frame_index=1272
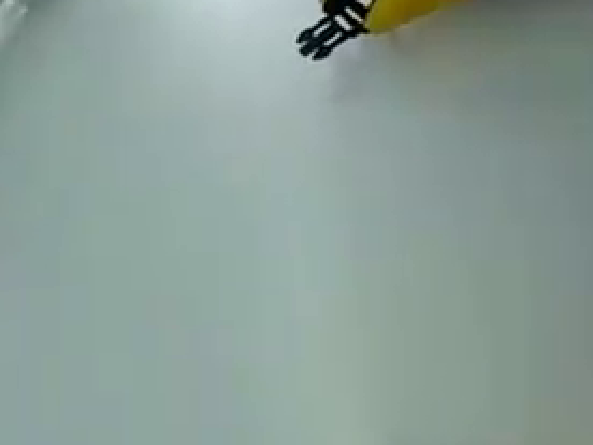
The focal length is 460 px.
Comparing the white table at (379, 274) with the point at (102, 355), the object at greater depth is the point at (102, 355).
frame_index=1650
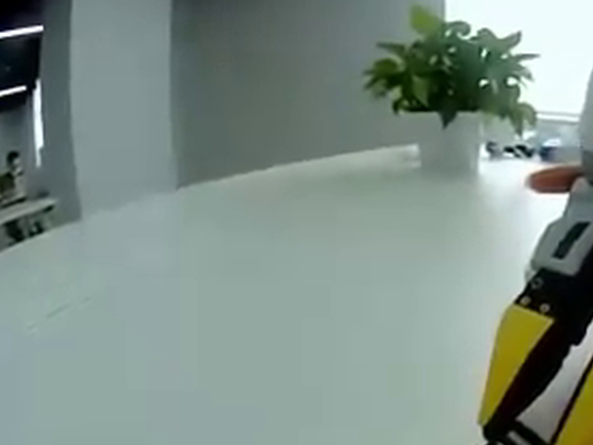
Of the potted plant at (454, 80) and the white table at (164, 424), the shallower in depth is the white table.
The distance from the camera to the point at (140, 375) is 23.0 centimetres.
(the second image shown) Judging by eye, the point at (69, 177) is 287.4 centimetres from the camera.
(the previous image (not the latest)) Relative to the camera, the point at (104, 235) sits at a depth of 22.9 centimetres.
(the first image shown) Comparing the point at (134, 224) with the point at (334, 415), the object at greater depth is the point at (134, 224).
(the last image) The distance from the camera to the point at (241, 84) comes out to 317.2 centimetres.
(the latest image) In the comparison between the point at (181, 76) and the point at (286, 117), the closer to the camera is the point at (286, 117).
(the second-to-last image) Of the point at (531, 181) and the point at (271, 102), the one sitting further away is the point at (271, 102).
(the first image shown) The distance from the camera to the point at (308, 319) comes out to 15.2 centimetres.
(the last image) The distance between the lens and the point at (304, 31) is 281.5 centimetres.
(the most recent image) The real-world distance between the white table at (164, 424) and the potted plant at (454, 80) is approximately 87.4 centimetres.
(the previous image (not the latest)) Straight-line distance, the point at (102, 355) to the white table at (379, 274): 13.9 centimetres.
